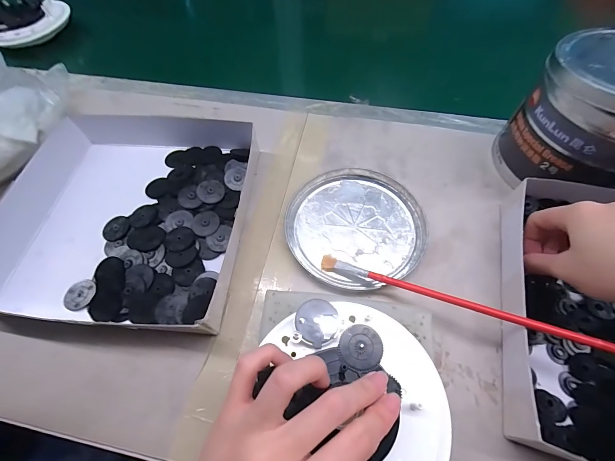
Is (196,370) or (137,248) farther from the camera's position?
(137,248)

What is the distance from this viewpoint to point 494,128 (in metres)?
0.352

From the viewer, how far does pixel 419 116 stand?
0.366m

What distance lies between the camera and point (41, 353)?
0.244 metres

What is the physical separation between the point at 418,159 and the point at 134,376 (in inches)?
13.12

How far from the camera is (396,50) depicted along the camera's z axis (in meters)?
0.688

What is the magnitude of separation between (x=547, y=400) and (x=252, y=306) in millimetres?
225

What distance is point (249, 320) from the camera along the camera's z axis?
0.251 m

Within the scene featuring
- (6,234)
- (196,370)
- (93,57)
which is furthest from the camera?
(93,57)

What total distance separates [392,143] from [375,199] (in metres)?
0.079

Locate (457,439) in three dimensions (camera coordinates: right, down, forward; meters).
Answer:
(0.102, 0.142, 0.205)

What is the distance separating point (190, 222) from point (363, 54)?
638mm

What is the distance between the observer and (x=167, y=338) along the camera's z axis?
0.245 meters

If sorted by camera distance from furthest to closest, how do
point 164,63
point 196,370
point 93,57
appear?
point 164,63 > point 93,57 > point 196,370

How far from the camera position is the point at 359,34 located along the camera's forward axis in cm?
68.0

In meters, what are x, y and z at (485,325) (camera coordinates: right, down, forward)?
(0.144, 0.076, 0.244)

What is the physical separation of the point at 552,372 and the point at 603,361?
0.038 metres

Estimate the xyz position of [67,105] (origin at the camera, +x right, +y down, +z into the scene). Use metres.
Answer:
(-0.290, -0.151, 0.364)

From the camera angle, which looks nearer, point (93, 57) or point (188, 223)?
point (188, 223)

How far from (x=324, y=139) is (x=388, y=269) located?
169mm

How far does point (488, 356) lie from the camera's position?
232 millimetres

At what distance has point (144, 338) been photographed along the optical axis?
0.245 m

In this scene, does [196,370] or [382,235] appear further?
[382,235]
